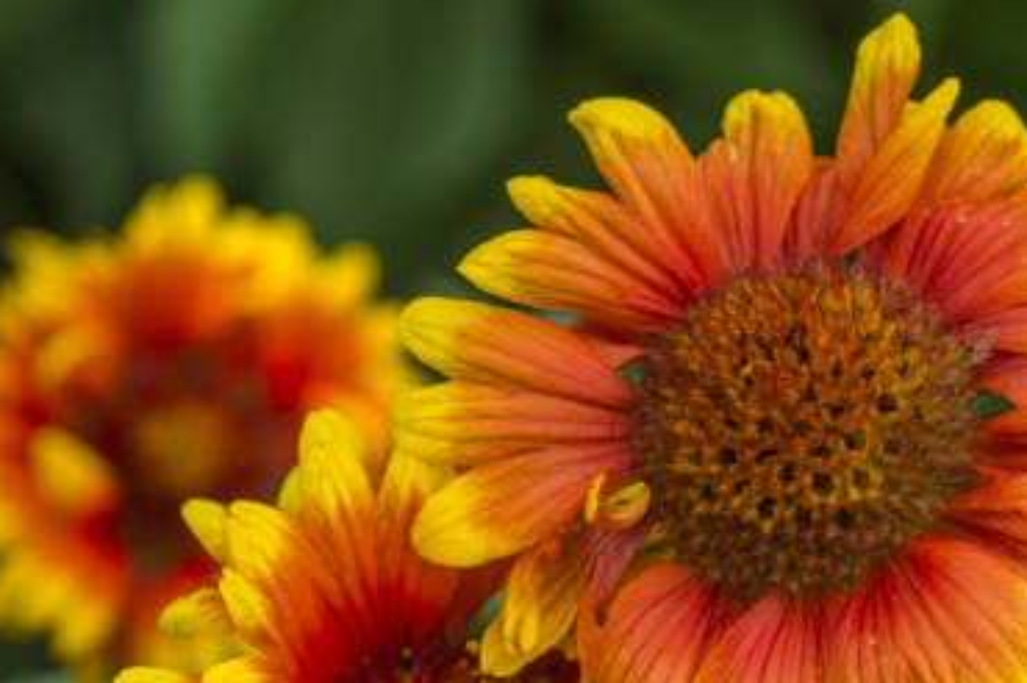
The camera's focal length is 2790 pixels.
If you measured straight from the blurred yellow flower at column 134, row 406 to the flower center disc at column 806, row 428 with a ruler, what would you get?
13.0 centimetres

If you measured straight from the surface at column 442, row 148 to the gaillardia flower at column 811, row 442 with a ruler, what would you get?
15.6 centimetres

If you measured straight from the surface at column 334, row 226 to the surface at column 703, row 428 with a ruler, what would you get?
16.0 centimetres

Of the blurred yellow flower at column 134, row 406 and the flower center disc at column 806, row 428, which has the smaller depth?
the flower center disc

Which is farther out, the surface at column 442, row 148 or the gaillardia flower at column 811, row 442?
the surface at column 442, row 148

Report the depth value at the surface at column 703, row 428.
22.5 centimetres

